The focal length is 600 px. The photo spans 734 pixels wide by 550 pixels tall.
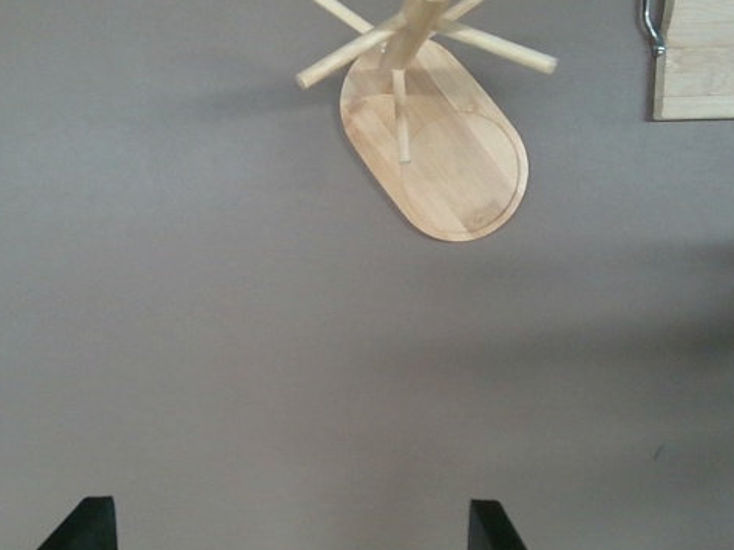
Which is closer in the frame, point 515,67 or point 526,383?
point 515,67

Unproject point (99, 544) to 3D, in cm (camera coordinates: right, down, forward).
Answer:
(-6.4, 6.4, 13.5)

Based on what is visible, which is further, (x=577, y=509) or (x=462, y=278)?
(x=577, y=509)

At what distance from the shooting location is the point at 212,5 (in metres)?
0.590

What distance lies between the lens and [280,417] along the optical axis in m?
0.643

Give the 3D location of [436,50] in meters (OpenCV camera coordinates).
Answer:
(0.067, -0.218, 0.599)

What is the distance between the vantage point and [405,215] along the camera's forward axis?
61.7 cm

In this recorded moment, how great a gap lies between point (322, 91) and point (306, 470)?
1.323 feet

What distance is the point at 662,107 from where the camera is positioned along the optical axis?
61.6 cm

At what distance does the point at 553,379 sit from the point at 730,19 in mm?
389

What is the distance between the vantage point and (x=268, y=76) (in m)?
0.601

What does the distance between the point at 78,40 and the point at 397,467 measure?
554 millimetres

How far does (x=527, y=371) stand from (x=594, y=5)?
1.228 ft

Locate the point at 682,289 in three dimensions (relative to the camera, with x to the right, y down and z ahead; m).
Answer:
(0.334, 0.016, 0.656)

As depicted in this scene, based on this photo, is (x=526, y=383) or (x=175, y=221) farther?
(x=526, y=383)

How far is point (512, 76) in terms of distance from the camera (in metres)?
0.617

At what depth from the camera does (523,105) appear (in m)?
0.621

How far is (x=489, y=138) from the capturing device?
24.08 inches

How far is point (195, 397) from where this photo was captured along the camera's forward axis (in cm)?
63.4

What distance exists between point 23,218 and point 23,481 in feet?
0.960

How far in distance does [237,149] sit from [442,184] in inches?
8.29
